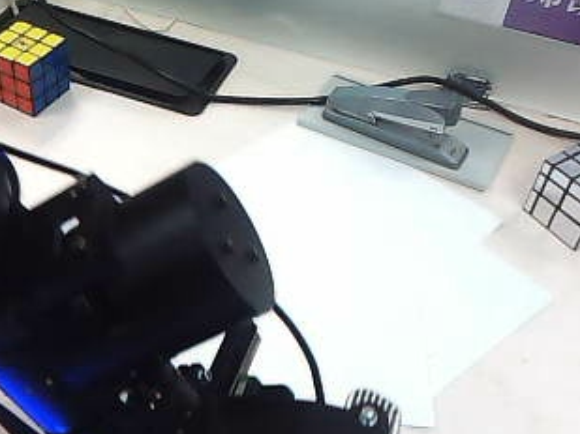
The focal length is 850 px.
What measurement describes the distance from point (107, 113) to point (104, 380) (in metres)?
0.52

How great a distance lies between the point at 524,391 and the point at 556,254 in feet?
0.49

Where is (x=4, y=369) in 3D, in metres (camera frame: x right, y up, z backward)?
(-0.105, -0.057, -0.307)

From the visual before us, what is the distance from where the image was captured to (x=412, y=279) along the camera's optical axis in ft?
2.29

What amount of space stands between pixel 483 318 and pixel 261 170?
0.23 metres

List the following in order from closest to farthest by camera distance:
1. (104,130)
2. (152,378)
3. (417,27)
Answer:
(152,378) < (104,130) < (417,27)

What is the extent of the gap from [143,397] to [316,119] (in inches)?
20.82

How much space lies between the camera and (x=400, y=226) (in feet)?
2.42

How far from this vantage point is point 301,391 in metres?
0.61

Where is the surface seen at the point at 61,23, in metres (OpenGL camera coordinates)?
(-0.246, 0.209, -0.900)

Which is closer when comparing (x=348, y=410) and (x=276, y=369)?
(x=348, y=410)

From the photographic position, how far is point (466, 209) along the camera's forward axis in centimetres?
76.4

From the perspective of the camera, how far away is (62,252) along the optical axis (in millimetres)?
289

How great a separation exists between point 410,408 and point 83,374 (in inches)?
13.66

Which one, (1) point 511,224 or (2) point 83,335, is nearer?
(2) point 83,335

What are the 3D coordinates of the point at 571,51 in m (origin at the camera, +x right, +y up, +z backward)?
(0.253, 0.150, -0.817)

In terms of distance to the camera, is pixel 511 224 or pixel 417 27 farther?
pixel 417 27

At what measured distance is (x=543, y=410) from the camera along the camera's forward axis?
0.62 m

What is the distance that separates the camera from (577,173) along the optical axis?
0.73 m

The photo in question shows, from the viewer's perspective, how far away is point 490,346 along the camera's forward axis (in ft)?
2.16

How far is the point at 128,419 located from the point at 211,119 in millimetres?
516

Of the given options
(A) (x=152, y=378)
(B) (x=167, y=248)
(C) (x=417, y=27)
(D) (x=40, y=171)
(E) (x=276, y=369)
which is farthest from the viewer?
(C) (x=417, y=27)

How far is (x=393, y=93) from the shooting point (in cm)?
80.3
